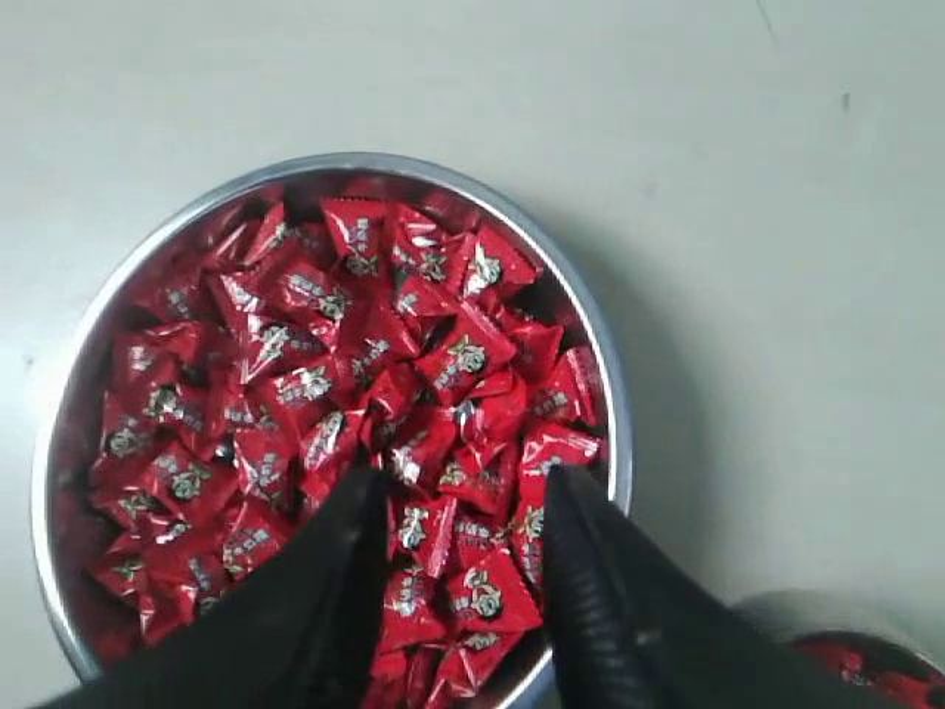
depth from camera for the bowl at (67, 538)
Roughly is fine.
roughly 28 centimetres
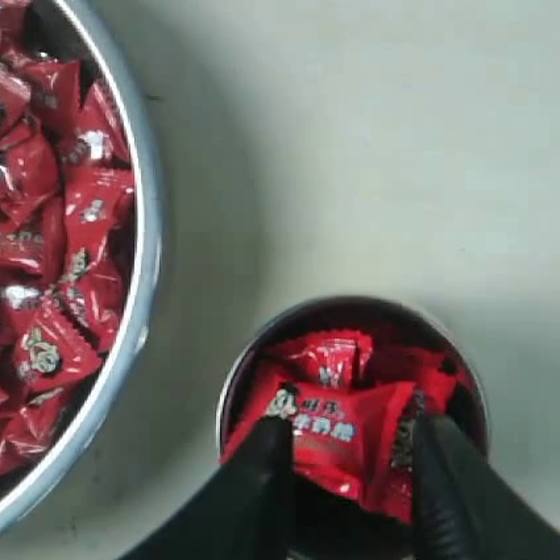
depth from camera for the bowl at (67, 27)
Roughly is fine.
roughly 21 centimetres
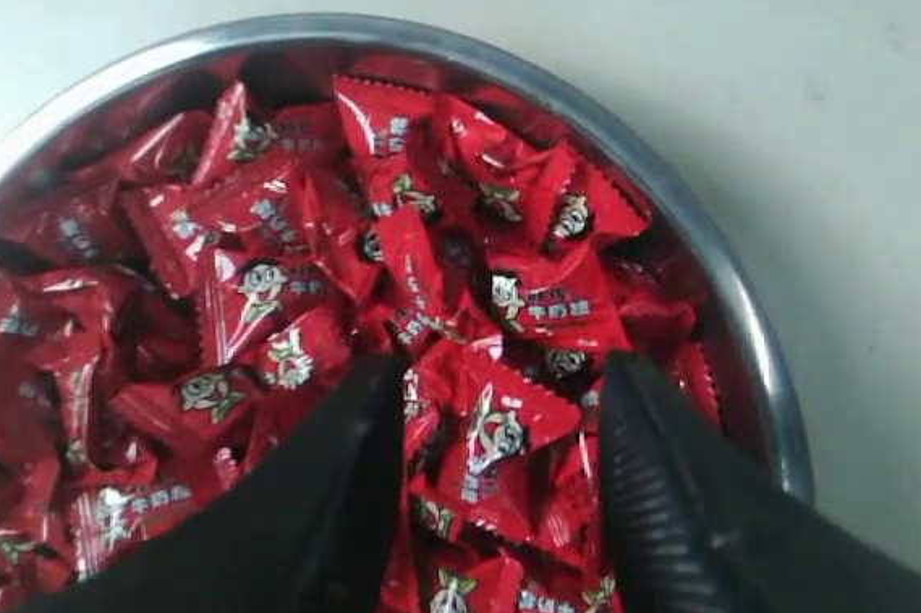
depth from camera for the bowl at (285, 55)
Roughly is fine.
roughly 20 centimetres
